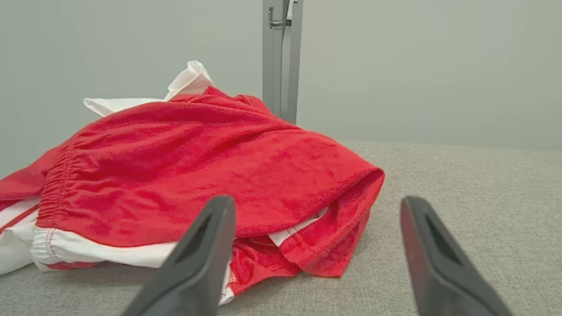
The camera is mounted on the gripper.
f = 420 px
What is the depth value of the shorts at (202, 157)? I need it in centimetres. 30.2 cm
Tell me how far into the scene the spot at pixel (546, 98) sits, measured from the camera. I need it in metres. 0.719 m
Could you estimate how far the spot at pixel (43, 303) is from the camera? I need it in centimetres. 24.8 cm
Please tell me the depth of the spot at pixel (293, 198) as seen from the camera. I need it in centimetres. 27.2 cm
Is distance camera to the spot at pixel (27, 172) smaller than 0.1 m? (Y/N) N
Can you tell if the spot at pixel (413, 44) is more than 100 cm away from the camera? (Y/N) N
